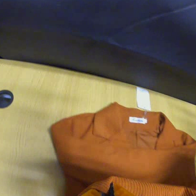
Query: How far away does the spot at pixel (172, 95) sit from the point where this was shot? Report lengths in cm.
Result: About 52.1 cm
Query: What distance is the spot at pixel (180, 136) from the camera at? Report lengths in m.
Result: About 0.428 m
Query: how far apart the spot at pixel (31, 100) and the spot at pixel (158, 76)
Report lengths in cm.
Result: About 35.8 cm
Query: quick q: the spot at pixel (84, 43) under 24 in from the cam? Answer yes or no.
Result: Yes
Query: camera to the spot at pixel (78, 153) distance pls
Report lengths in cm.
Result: About 31.9 cm
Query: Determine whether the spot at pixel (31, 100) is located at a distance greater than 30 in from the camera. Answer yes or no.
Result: No
